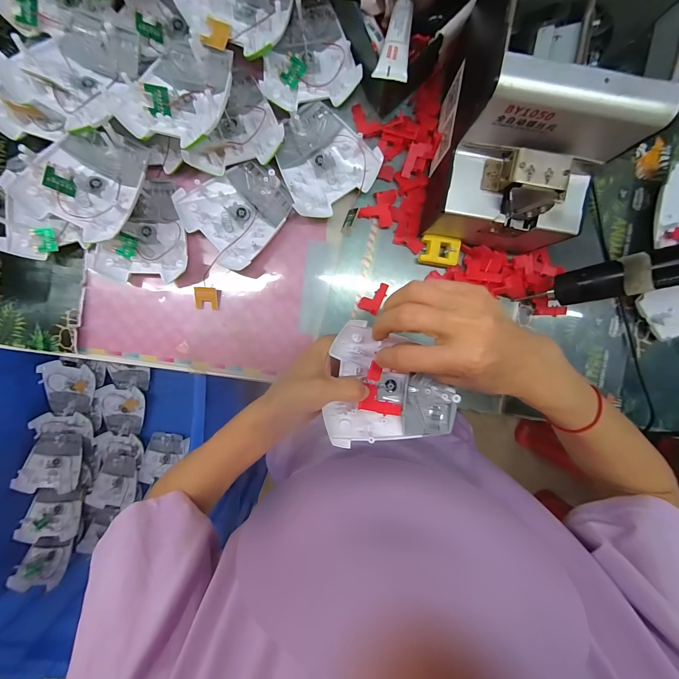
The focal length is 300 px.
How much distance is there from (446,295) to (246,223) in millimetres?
240

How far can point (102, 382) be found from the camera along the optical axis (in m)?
0.623

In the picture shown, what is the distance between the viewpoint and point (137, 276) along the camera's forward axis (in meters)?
0.347

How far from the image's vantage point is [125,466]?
0.635 meters

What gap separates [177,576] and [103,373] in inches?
21.59

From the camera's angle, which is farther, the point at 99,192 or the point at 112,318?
the point at 112,318

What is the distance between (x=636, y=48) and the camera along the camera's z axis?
229 mm

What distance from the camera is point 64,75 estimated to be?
0.279 metres

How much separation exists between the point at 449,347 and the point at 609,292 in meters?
0.215

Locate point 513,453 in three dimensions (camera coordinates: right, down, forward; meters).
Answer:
(0.600, 0.395, 1.040)

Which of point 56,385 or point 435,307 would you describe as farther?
point 56,385

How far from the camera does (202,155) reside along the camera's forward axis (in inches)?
12.21

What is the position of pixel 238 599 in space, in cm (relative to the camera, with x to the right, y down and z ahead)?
(-6.9, 17.8, 20.7)

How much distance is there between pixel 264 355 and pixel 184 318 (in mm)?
100

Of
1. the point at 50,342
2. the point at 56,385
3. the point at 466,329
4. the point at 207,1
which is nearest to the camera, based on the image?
the point at 466,329

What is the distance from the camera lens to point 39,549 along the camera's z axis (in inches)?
23.28

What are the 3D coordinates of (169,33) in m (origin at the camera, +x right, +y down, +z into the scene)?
(-0.174, -0.313, 0.308)

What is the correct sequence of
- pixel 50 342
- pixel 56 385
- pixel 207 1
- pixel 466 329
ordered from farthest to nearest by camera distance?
pixel 56 385 → pixel 50 342 → pixel 207 1 → pixel 466 329

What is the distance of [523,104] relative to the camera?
0.202 m

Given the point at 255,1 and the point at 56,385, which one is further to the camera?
the point at 56,385

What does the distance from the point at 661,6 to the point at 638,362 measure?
31.5 centimetres

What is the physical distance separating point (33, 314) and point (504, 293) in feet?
1.731

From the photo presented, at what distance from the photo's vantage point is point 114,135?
0.954 feet
